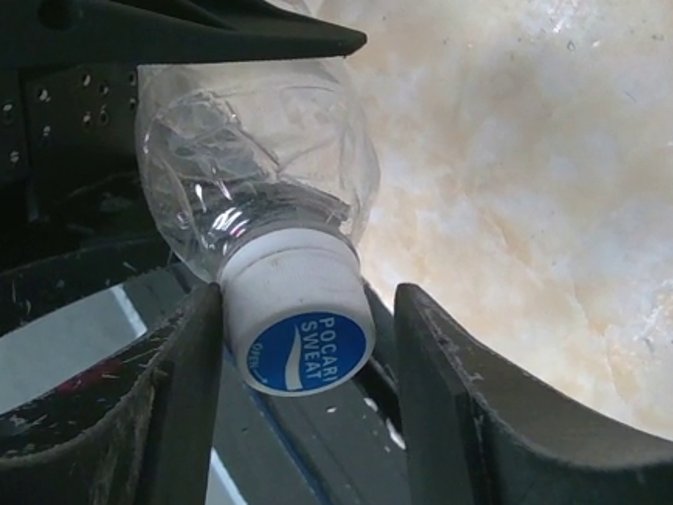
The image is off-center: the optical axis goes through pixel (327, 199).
**With the camera at the origin and axes x right, y up, z backward, what are the coordinates of the bottle in m?**
[-0.018, 0.016, -0.163]

